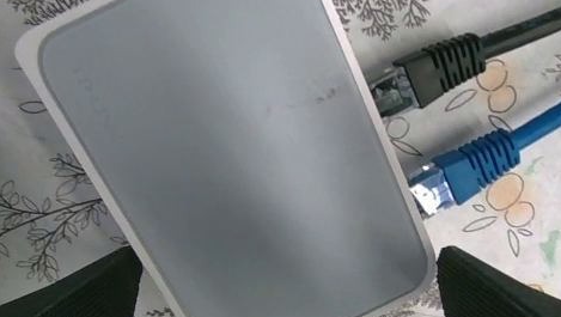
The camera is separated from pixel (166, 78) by 0.119 m.
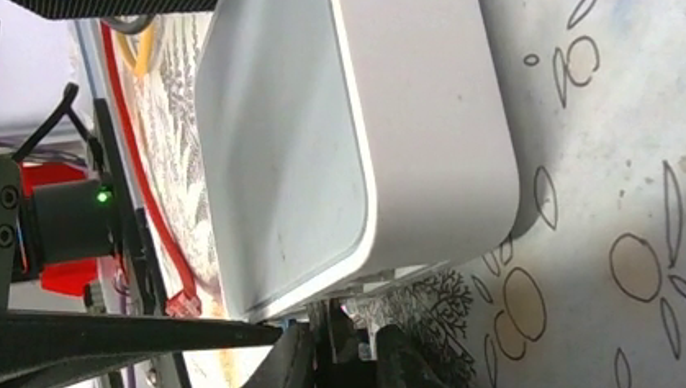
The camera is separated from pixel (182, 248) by 0.370 m.
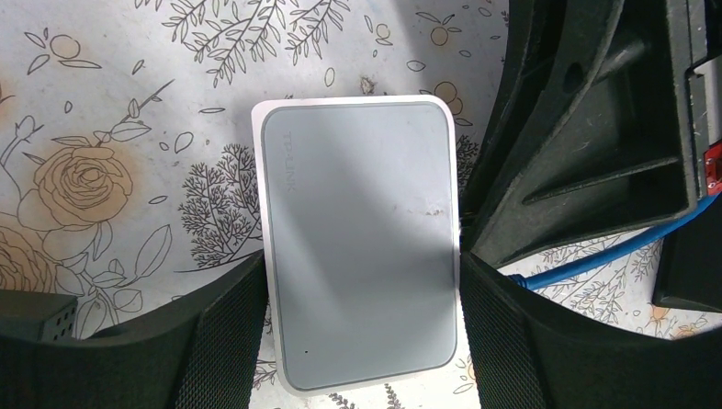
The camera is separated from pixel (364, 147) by 0.134 m.
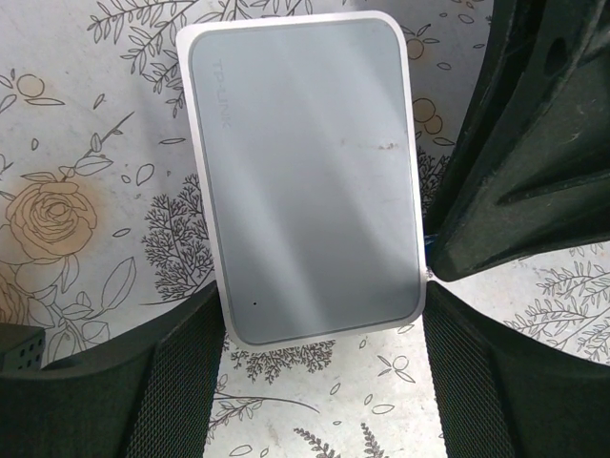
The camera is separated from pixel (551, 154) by 0.113 m.
